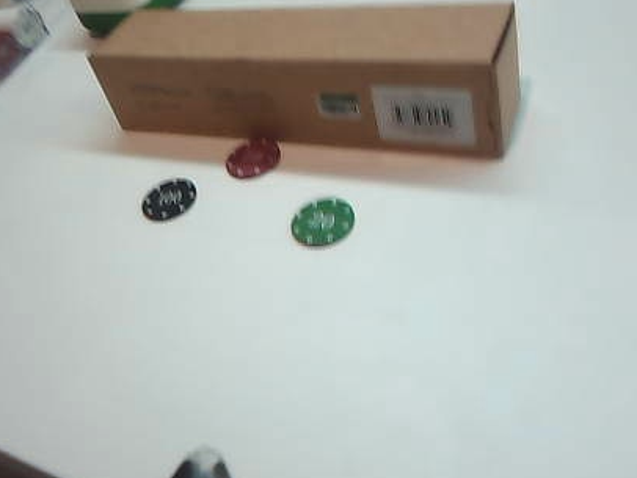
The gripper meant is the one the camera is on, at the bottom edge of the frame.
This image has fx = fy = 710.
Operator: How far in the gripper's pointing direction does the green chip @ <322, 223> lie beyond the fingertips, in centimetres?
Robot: 28.8 cm
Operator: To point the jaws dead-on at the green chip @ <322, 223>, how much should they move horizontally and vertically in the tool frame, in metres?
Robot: right 0.034 m, down 0.159 m
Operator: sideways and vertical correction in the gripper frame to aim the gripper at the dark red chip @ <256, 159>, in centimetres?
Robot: left 0.8 cm, down 15.7 cm
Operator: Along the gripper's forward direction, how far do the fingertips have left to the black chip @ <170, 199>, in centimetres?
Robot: 34.1 cm
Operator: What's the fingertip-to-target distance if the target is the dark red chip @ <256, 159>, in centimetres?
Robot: 39.4 cm
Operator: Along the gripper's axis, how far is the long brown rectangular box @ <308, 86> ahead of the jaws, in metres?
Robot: 0.354 m
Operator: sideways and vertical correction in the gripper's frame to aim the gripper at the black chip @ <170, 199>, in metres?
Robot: left 0.065 m, down 0.177 m
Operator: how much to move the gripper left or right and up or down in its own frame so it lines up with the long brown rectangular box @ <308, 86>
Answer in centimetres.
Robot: right 2.6 cm, down 10.0 cm
